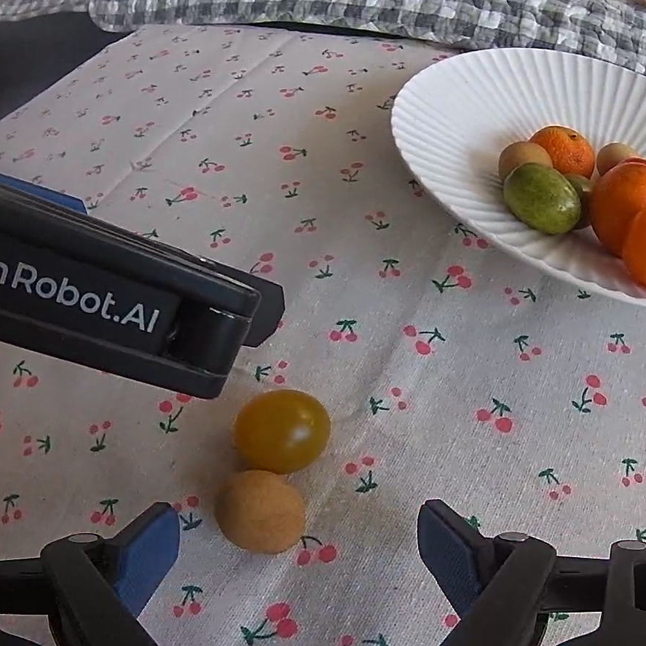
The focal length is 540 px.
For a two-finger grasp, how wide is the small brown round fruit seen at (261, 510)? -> 0.028 metres.
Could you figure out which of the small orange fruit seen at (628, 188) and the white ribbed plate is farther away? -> The white ribbed plate.
